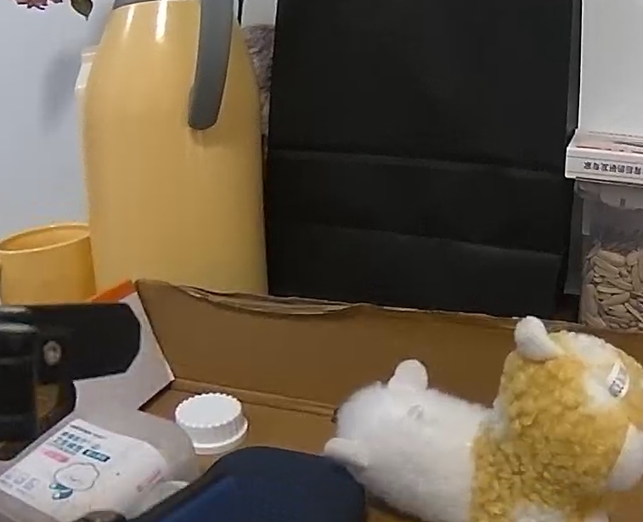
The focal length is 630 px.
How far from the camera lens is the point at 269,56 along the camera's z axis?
21.62 inches

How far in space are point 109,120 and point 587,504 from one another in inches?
15.06

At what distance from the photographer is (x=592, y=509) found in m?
0.199

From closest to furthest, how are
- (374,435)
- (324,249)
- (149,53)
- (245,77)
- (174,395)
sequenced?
(374,435)
(174,395)
(149,53)
(245,77)
(324,249)

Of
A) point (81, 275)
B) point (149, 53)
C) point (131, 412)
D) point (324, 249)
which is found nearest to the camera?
point (131, 412)

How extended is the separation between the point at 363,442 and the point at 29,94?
80.6 cm

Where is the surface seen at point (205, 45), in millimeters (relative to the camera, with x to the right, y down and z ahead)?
(-77, -135, 378)

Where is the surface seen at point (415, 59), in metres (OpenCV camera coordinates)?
(0.068, -0.158, 0.474)

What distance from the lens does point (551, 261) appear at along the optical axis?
45.1cm

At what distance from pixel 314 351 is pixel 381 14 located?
0.284 meters

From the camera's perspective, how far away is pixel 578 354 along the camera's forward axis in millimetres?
188

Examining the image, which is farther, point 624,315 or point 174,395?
point 624,315

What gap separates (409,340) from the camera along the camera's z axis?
0.325m

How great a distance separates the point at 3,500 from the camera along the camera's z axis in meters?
0.218

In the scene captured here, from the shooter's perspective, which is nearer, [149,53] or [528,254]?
[149,53]

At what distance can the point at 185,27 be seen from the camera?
0.412m

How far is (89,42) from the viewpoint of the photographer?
759 mm

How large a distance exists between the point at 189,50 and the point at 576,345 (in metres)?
0.330

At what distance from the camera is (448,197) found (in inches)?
18.90

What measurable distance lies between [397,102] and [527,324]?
0.329 meters

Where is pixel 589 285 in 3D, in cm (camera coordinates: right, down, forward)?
(19.7, 1.6, 43.9)

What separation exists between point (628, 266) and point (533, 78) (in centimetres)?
15.4

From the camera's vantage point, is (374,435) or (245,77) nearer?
(374,435)
